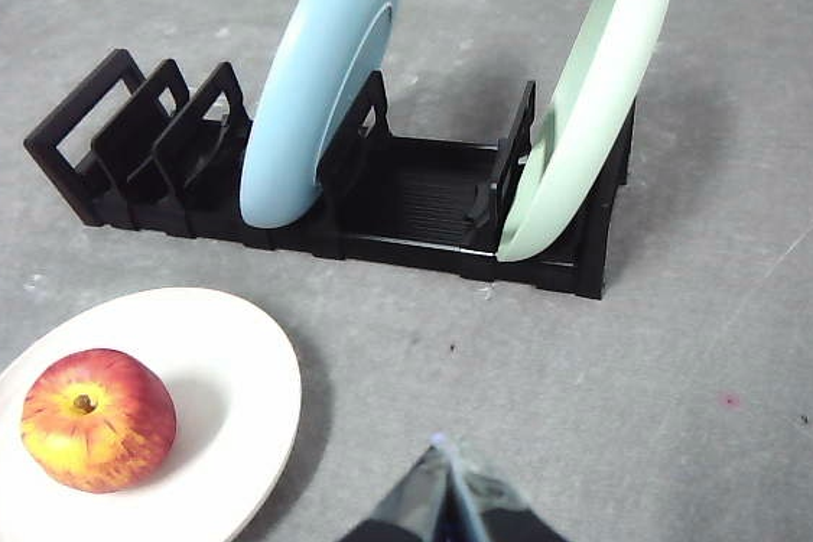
[request] Can I get the width of the apple? In meters, please. Round it.
[reply] 0.07
[request] The apple or the plate, which one's closer?
[reply] apple
[request] Along the viewing direction, how far away is the rack? In meters, please. Round it.
[reply] 0.48
